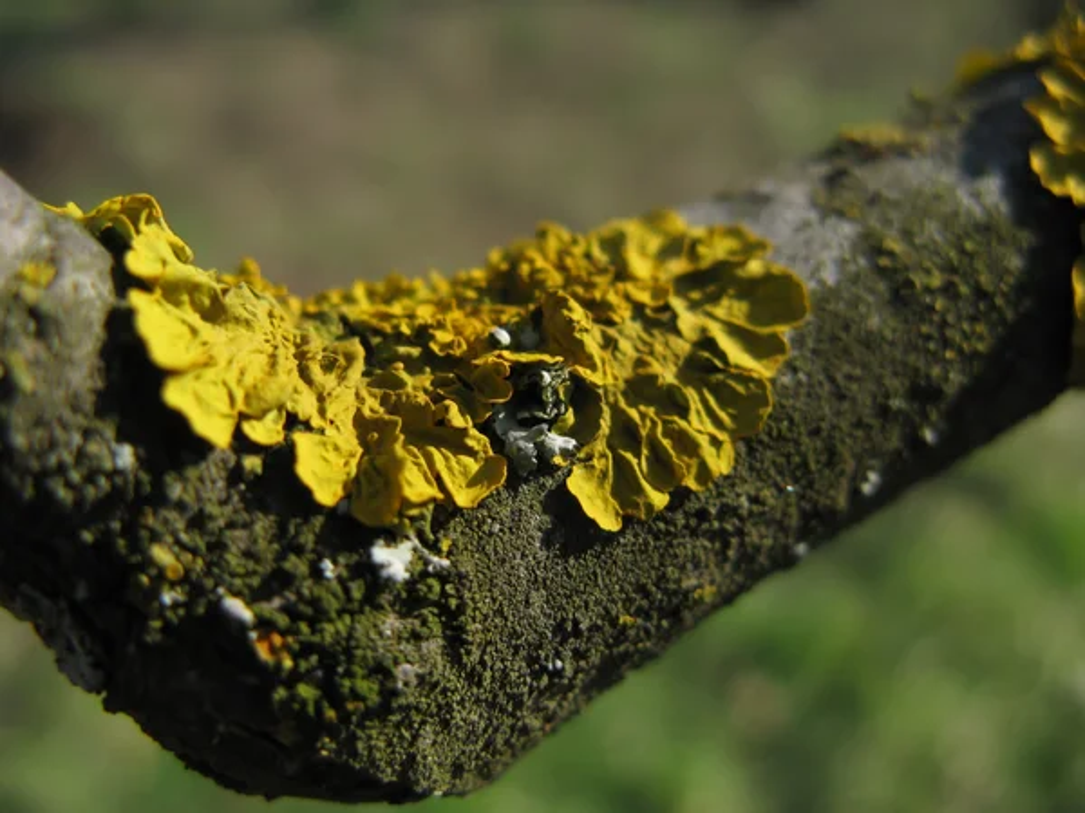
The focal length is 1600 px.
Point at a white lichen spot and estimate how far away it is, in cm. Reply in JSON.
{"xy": [536, 447], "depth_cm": 10.0}
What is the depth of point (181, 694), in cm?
9.2
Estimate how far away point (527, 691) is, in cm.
10.5
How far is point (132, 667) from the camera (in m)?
0.09
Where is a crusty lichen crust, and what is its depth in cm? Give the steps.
Pixel: (478, 364)
Endpoints: (147, 353), (776, 369)
Apparent span = √((776 − 147)² + (369 − 353)²) = 629 px
Physical span ≈ 4.1 cm
Depth = focal length × physical span ÷ apparent span = 1600 × 4.1 ÷ 629 = 10.4 cm
